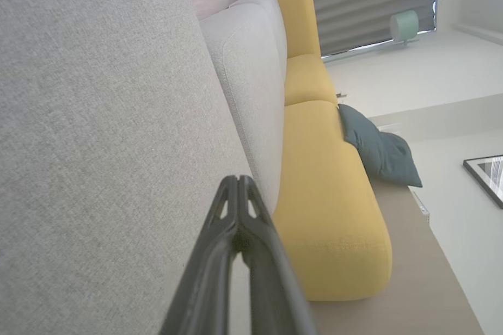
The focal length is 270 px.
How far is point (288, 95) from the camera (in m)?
1.791
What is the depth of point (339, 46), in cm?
346.2
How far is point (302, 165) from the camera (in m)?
1.105
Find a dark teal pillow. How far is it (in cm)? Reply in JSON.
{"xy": [380, 149], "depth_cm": 127.7}
